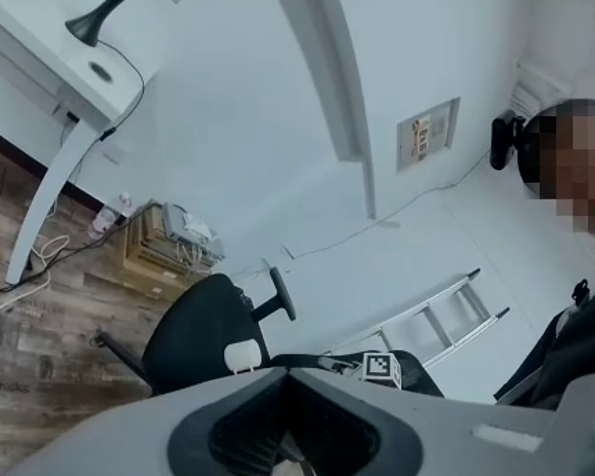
1. how far away is pixel (176, 282) from pixel (291, 246)
[m] Round it.
0.9 m
2. how far away is pixel (397, 190) from pixel (354, 242)
[m] Round it.
0.5 m
3. how far away is pixel (158, 100) from pixel (472, 220)
[m] Round it.
2.3 m
4. If you measured from the camera, would pixel (397, 190) or pixel (176, 282) be closer?
pixel (176, 282)
5. For pixel (291, 246) and pixel (217, 245), whose distance to the camera is larger?
pixel (291, 246)
6. For this image, is pixel (472, 220) less than 4 m away from the camera? Yes or no?
yes
